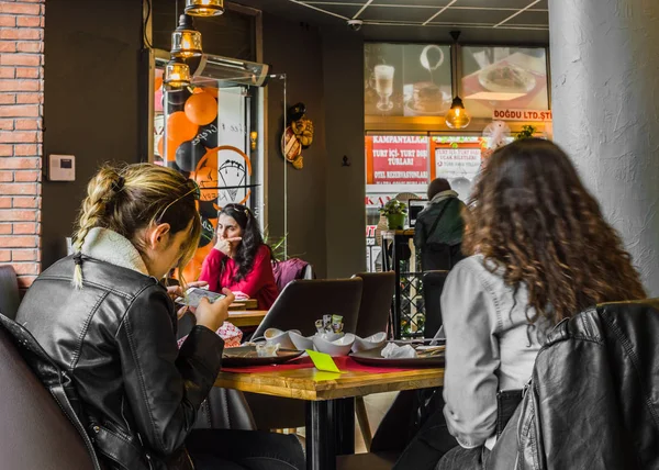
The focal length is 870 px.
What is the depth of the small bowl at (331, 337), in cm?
242.4
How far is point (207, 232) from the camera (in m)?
7.79
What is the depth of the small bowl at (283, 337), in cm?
256.1
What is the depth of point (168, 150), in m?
7.47
